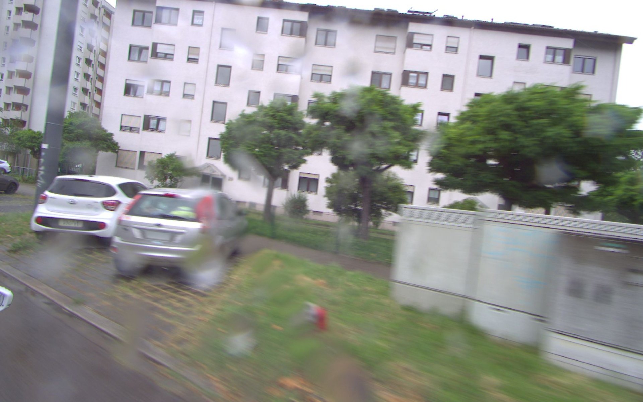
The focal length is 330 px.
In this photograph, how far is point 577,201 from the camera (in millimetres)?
8357

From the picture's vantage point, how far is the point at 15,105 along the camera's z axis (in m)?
56.9

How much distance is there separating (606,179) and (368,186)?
604 cm

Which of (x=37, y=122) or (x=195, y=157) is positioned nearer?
(x=195, y=157)

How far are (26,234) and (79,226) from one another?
193cm

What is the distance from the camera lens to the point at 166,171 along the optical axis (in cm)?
2210

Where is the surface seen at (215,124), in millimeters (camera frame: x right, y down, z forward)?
(-8267, -6338, 25479)

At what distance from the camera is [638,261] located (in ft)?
11.1

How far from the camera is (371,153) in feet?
30.3

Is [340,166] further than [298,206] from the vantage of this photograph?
No

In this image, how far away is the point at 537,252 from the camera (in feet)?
13.7

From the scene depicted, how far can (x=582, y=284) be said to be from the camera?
3.58 metres

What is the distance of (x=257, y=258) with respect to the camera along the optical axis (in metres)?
7.54

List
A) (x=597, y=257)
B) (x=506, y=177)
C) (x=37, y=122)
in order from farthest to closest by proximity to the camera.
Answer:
(x=37, y=122) > (x=506, y=177) > (x=597, y=257)

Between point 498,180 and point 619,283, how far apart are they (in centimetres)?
541

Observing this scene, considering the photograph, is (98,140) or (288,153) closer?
(288,153)

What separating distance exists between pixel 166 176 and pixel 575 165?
2446cm

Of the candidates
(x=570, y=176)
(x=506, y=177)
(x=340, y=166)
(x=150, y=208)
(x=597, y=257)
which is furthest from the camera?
(x=340, y=166)

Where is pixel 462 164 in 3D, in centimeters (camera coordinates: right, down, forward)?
(372, -117, 877)

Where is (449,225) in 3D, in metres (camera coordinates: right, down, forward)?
(1.85, 0.22, 4.85)

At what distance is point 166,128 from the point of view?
84.2 feet

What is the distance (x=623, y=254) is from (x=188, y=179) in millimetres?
25982

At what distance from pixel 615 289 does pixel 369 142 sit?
22.2 feet
